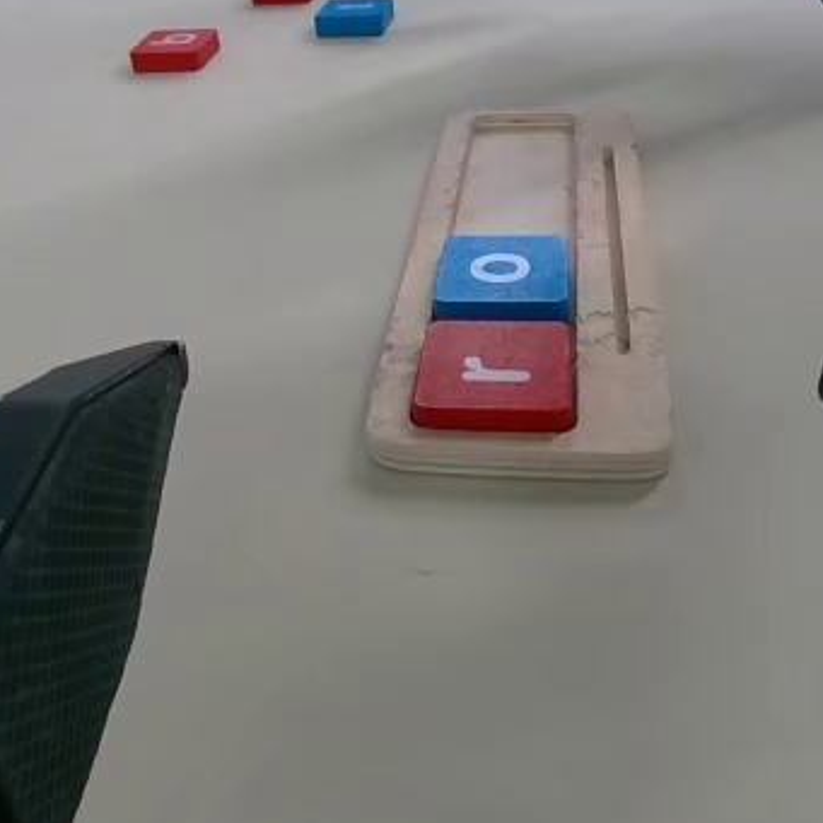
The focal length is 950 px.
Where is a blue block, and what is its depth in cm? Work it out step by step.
Location: (493, 278)
Edge pixels: (438, 276), (571, 279)
Size in the image = √((571 - 438)² + (279 - 276)²) = 133 px
Actual size ≈ 3.0 cm
Depth = focal length × actual size / size in the image = 950 × 3.0 / 133 = 21.4 cm
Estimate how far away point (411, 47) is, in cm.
38.9
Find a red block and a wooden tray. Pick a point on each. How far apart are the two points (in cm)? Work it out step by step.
Red block: at (493, 375), depth ≈ 19.0 cm
Wooden tray: at (520, 172), depth ≈ 27.6 cm
Offset in the image plane ≈ 5.6 cm
Depth offset = 27.6 - 19.0 = 8.6 cm
Straight-line distance = √(offset in the image plane² + depth offset²) = √(5.6² + 8.6²) = 10.3 cm
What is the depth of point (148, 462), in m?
0.090
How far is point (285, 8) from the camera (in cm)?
44.7
